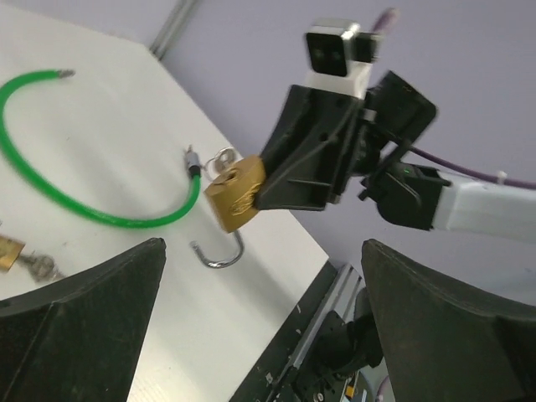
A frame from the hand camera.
<question>Estimate the left/right move needed to align the gripper with the brass padlock at (231, 193). Report lengths in cm.</question>
<answer>left 2.2 cm</answer>
<question>How far forward until the jaws are level with the brass padlock at (231, 193) in cm?</question>
<answer>6.7 cm</answer>
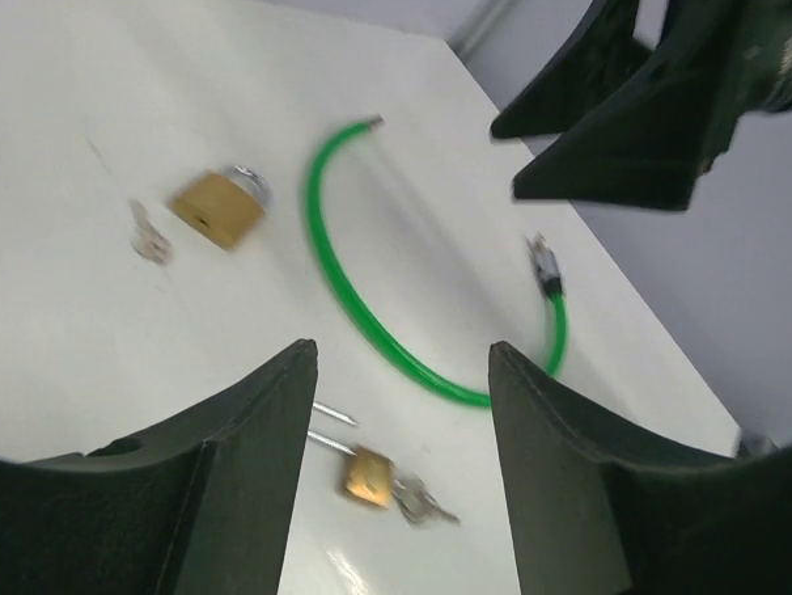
<question>Estimate the left/right move needed to align the gripper with the brass padlock at (221, 205). Report lengths in cm.</question>
<answer>left 12.1 cm</answer>
<question>How far forward until the jaws are level with the brass padlock at (221, 205) in cm?</question>
<answer>17.3 cm</answer>
